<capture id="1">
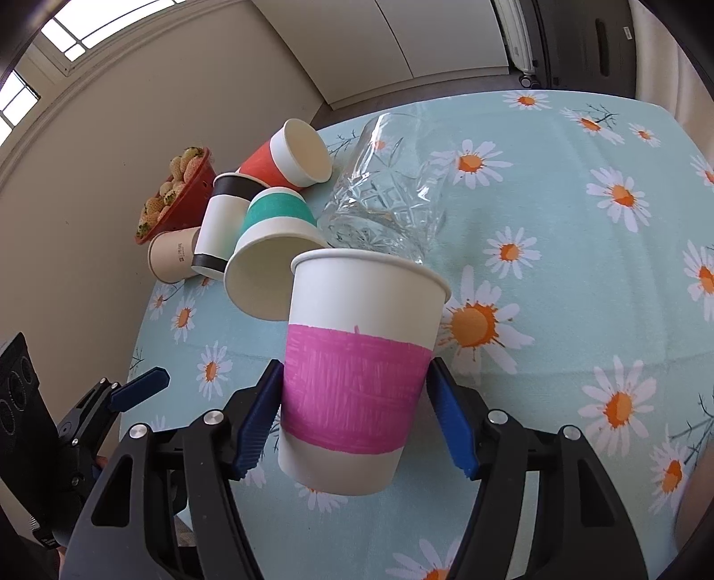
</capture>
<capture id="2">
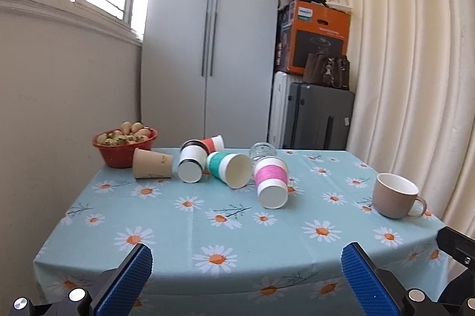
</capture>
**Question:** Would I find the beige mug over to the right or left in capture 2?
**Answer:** right

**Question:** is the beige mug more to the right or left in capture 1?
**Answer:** left

